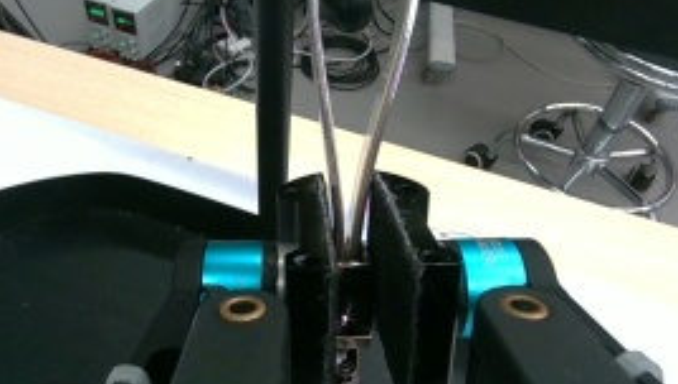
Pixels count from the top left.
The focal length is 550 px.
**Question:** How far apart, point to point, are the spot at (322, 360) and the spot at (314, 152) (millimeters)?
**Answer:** ~277 millimeters

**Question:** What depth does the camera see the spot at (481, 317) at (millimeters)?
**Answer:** ~71 millimeters

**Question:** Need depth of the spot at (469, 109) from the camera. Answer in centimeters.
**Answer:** ~155 centimeters

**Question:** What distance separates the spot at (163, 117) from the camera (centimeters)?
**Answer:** ~36 centimeters

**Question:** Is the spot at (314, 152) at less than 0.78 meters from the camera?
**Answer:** yes

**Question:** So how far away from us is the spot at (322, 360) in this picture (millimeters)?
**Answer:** ~82 millimeters

